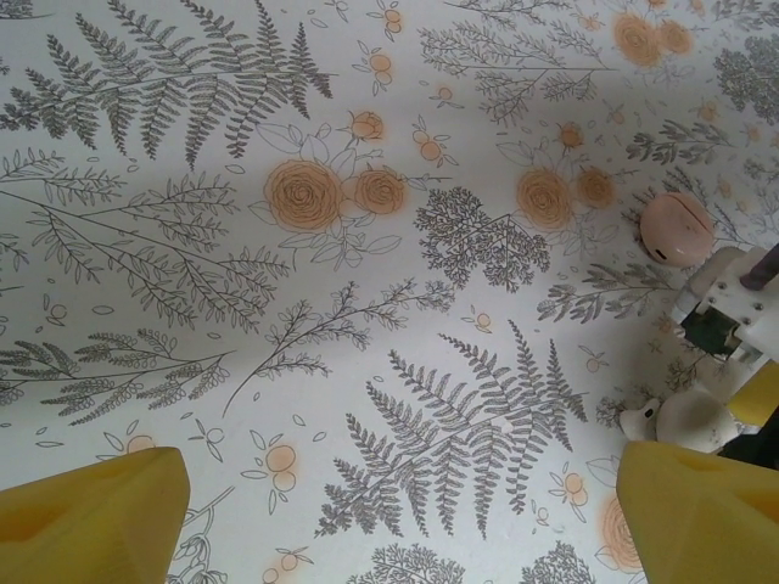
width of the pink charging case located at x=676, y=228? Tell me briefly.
To fit around the pink charging case located at x=676, y=228, the fingers should spread 4.7 cm.
